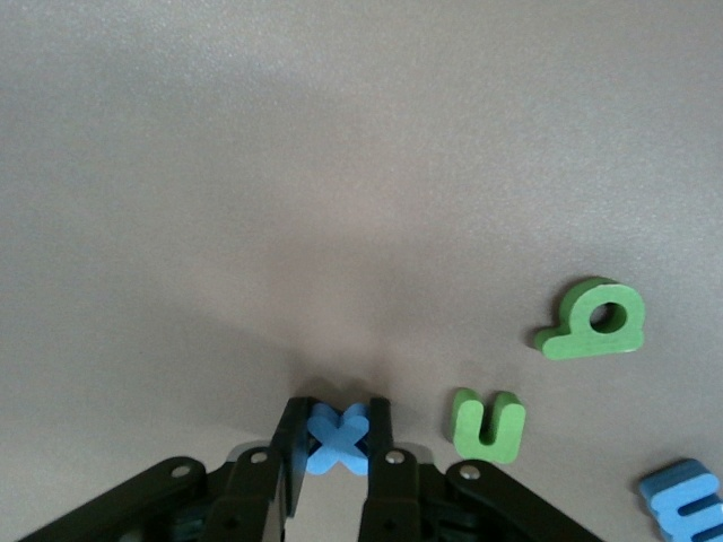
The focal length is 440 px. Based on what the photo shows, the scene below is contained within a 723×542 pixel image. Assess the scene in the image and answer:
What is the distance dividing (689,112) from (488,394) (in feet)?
0.354

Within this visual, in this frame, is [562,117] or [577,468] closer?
[562,117]

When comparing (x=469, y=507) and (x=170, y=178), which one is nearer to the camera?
(x=469, y=507)

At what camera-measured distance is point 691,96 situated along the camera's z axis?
0.128 meters

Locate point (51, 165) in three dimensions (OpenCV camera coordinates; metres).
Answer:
(-0.099, -0.035, 0.137)

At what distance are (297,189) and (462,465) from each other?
0.093 m

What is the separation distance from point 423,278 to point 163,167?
0.090m

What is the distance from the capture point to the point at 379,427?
0.455 feet

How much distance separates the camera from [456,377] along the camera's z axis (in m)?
0.152

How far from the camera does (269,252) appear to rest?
0.143m

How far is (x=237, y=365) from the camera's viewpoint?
0.153 metres

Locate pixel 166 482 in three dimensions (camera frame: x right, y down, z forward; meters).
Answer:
(-0.048, 0.050, 0.105)

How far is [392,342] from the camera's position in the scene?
14.9 cm

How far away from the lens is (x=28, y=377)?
0.155m

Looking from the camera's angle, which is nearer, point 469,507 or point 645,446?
point 469,507

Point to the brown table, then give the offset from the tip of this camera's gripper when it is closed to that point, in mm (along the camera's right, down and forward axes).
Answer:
(340, 168), offset (3, -95, -29)

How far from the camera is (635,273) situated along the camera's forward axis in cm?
14.2

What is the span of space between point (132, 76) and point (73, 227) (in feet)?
0.171
